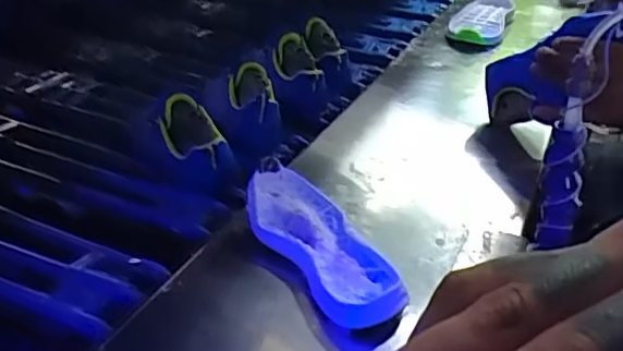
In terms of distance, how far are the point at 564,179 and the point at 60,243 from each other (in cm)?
43.0

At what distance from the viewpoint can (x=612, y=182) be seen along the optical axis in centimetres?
87.1

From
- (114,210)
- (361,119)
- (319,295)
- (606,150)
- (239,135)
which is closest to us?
(319,295)

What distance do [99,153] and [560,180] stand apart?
49.5cm

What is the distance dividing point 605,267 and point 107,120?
2.324 feet

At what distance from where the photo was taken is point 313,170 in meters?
0.661

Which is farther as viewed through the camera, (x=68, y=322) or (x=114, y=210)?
(x=114, y=210)

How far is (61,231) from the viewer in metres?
0.573

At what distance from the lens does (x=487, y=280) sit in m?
0.171

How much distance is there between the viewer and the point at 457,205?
95.4cm

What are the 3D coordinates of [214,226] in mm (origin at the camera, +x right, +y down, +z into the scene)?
(-95, 49, 599)

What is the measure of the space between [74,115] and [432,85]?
47.9 centimetres

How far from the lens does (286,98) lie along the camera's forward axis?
2.611ft

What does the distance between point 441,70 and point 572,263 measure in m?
0.750

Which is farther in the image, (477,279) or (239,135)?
(239,135)

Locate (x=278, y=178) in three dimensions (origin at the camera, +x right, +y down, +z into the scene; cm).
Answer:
(-3.0, 0.2, 56.0)

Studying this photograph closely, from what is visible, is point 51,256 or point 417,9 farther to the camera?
point 417,9

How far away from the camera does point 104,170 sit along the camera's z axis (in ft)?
2.176

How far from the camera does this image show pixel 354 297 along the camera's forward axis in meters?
0.444

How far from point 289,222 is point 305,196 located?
0.132ft

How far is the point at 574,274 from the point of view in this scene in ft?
0.523

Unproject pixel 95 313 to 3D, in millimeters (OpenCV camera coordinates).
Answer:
(-171, 109, 485)

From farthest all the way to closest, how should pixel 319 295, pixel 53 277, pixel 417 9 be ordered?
pixel 417 9 → pixel 53 277 → pixel 319 295
